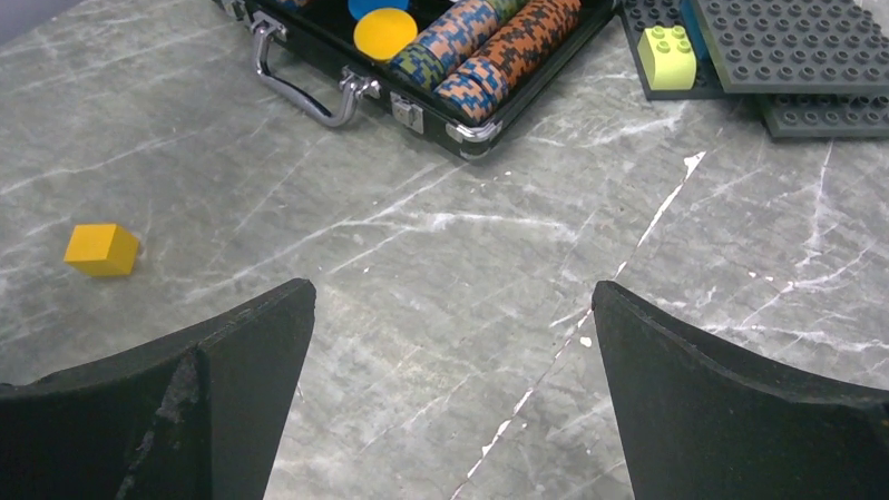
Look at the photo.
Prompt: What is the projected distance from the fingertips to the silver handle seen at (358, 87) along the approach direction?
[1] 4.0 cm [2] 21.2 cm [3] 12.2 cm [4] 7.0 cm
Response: 2

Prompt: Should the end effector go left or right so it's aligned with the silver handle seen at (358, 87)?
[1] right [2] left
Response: 2

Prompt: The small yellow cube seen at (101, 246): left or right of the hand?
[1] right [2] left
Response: 2

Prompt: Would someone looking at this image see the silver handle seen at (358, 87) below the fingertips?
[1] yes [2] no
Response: 2

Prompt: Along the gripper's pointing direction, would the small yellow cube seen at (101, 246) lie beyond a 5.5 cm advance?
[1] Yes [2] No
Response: 1

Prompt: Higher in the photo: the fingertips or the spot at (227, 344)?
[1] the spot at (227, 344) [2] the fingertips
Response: 2

